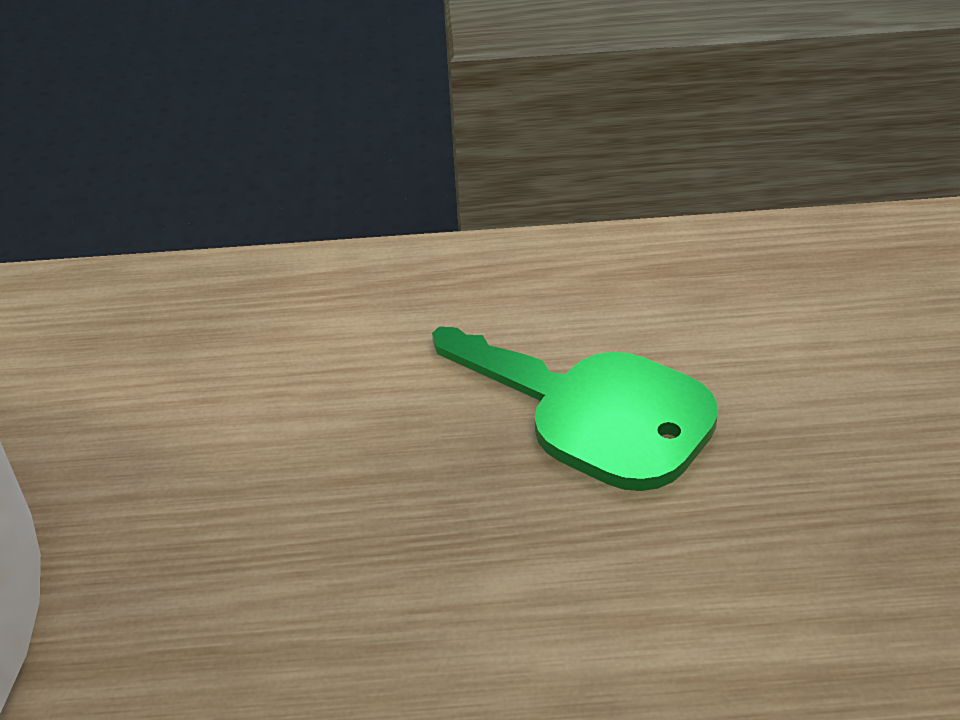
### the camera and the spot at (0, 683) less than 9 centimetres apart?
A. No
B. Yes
A.

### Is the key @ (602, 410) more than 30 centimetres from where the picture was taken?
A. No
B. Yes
A.

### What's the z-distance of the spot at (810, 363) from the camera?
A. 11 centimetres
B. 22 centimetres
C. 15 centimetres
B.

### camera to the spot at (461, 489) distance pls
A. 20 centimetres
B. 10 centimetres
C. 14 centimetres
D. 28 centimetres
A.

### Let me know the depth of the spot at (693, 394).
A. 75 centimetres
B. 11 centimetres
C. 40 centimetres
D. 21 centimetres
D.

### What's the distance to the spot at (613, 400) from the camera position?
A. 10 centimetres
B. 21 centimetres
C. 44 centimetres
B.

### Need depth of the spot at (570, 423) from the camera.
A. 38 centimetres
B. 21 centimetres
B.

